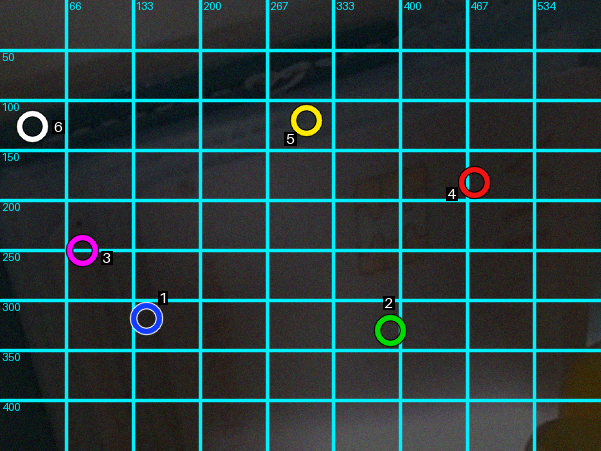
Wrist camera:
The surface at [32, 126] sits 7.3 cm from the camera.
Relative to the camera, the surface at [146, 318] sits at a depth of 7.9 cm.
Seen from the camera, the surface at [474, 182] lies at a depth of 9.1 cm.
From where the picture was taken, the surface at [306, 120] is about 8.1 cm away.
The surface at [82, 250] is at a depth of 7.4 cm.
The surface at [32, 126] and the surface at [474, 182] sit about 4.8 cm from each other.
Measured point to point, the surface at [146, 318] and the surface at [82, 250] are 1.0 cm apart.
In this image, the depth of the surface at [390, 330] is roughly 9.2 cm.
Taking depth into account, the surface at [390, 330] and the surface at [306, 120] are 2.7 cm apart.
